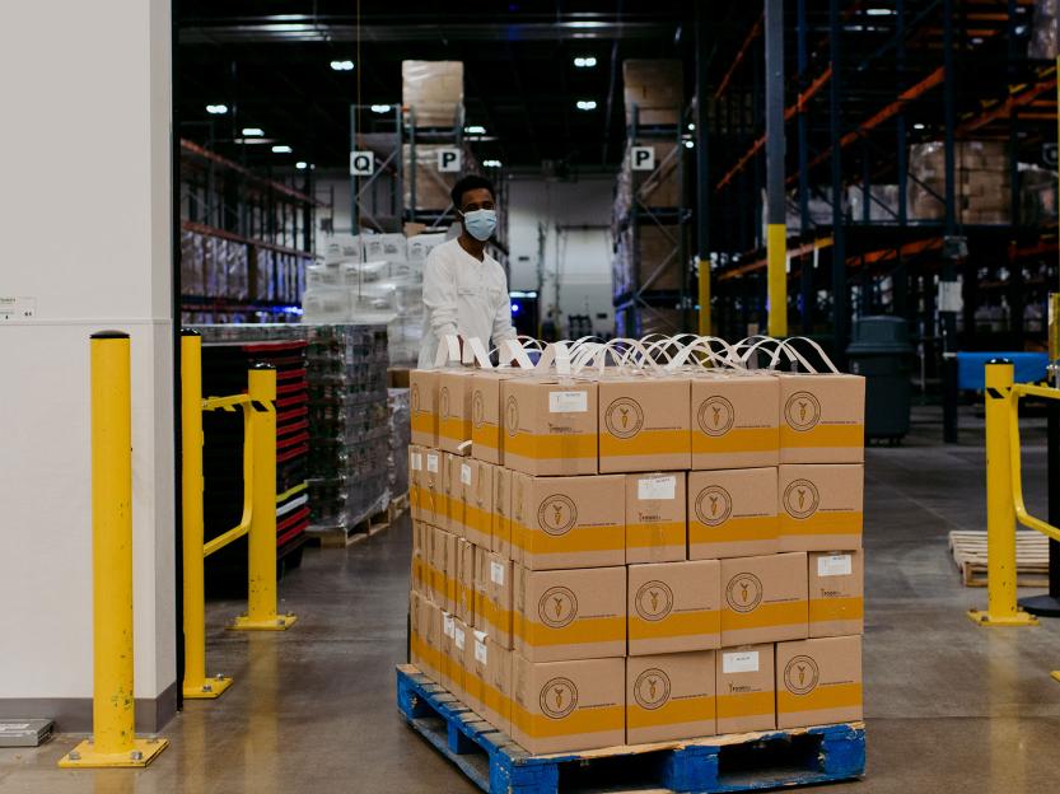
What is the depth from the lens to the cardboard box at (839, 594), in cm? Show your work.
Opposite edges: (836, 552), (836, 636)
True size across the view: about 26.3 cm
Size in pixels = 636 - 552 = 84 px
Focal length: about 1340 px
Depth = focal length * true size / size in pixels = 1340 * 26.3 / 84 = 419.5 cm
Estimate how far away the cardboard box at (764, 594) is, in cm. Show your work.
Opposite edges: (764, 555), (764, 643)
True size across the view: about 26.8 cm
Size in pixels = 643 - 555 = 88 px
Depth = focal length * true size / size in pixels = 1340 * 26.8 / 88 = 408.1 cm
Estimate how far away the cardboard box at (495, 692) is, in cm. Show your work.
Opposite edges: (495, 643), (495, 727)
True size across the view: about 25.8 cm
Size in pixels = 727 - 643 = 84 px
Depth = focal length * true size / size in pixels = 1340 * 25.8 / 84 = 411.6 cm
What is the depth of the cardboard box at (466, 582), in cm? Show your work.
Opposite edges: (467, 541), (464, 622)
True size across the view: about 27.0 cm
Size in pixels = sqrt((467 - 464)^2 + (622 - 541)^2) = 81 px
Depth = focal length * true size / size in pixels = 1340 * 27.0 / 81 = 446.7 cm
